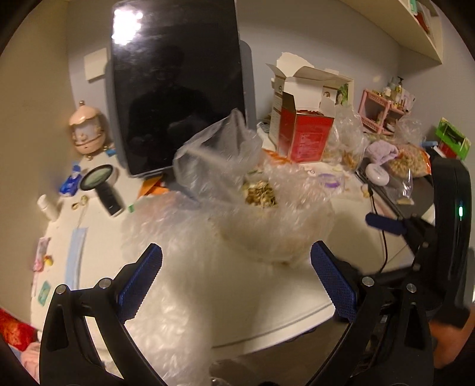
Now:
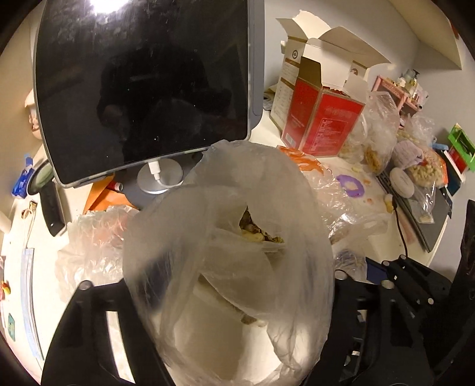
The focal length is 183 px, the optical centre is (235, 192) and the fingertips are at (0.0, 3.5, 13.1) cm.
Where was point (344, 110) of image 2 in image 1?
[318, 125]
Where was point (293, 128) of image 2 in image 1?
[283, 143]
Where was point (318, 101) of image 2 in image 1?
[296, 121]
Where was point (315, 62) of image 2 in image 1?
[289, 95]
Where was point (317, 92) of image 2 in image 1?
[294, 115]
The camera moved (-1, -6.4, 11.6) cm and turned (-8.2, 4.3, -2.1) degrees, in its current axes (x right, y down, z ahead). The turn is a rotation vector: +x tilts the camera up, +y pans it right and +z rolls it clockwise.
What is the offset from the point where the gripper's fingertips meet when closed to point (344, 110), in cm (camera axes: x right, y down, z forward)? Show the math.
Match in image 1: (318, 125)
Lens distortion: too large to triangulate
Depth by eye ≈ 23.1 cm
Right of the camera ≈ 17.2 cm
Down from the camera ≈ -13.0 cm
Offset = (right, down, depth) - fingertips = (17.2, -13.0, 23.1) - (0.0, 3.5, 13.1) = (17.2, -16.5, 10.0) cm
Between the fingers? no
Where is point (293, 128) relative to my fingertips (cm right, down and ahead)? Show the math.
Match in image 1: (283, 143)
Lens distortion: too large to triangulate
Depth by eye ≈ 28.8 cm
Right of the camera ≈ 9.8 cm
Down from the camera ≈ -11.0 cm
Offset = (right, down, depth) - fingertips = (9.8, -11.0, 28.8) - (0.0, 3.5, 13.1) = (9.8, -14.5, 15.7) cm
Between the fingers? no
